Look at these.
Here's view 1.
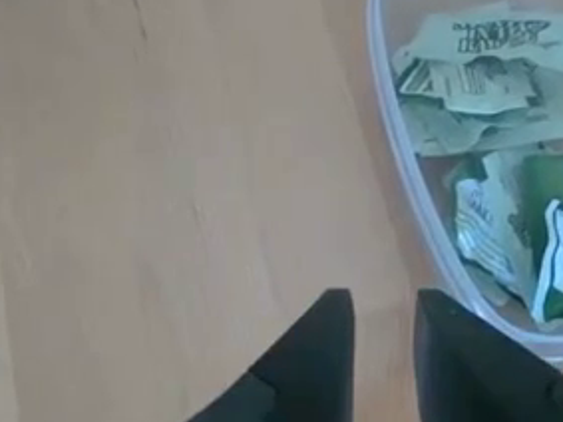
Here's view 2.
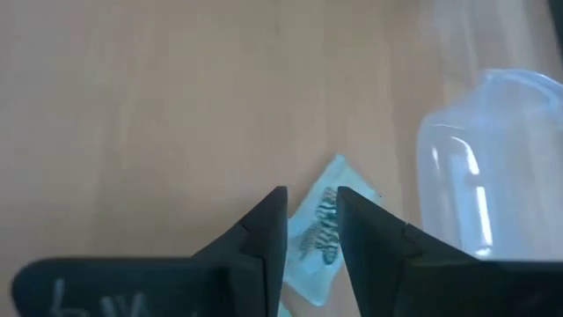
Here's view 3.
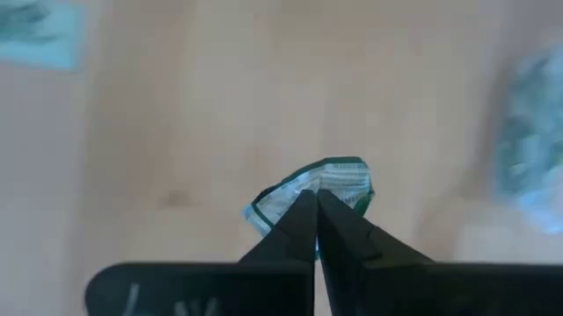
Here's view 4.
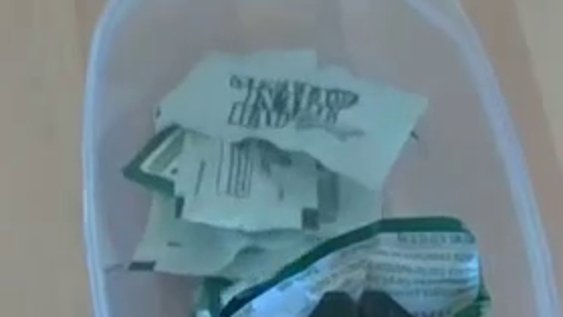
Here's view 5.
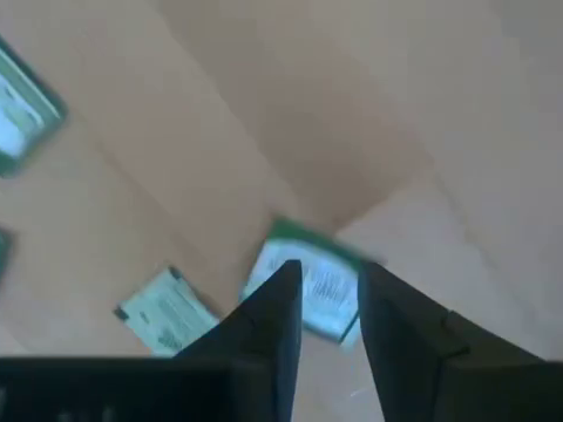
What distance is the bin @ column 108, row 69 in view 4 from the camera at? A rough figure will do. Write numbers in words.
one hundred ninety-six millimetres
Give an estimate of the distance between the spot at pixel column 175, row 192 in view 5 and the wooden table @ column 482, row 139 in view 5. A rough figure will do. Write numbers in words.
one hundred sixteen millimetres
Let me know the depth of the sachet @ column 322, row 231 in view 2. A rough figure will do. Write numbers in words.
one hundred twenty-nine millimetres
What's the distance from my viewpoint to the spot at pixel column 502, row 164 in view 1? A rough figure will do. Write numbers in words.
two hundred sixteen millimetres
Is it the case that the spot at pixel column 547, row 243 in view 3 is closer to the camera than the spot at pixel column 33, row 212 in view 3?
no
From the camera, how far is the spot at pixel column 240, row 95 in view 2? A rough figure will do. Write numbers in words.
one hundred twenty-eight millimetres
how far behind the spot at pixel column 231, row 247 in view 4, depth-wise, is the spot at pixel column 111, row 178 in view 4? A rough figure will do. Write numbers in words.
twenty-eight millimetres
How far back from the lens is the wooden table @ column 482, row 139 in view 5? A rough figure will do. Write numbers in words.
one hundred thirty-three millimetres
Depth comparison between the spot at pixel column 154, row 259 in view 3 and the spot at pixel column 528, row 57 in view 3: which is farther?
the spot at pixel column 528, row 57 in view 3
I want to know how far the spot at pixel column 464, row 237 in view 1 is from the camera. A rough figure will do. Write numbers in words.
two hundred fifteen millimetres
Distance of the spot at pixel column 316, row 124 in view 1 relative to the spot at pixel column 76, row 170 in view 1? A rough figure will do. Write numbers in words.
ninety-two millimetres
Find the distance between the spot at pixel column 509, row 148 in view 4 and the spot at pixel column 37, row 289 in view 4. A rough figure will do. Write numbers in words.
one hundred forty-three millimetres
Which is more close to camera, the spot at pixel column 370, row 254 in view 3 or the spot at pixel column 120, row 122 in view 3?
the spot at pixel column 370, row 254 in view 3
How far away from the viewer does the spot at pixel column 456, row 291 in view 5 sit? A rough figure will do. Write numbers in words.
one hundred forty-seven millimetres
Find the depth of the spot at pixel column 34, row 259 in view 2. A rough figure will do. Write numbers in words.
eighty-six millimetres
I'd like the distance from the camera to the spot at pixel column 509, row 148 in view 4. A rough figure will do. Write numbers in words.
two hundred one millimetres
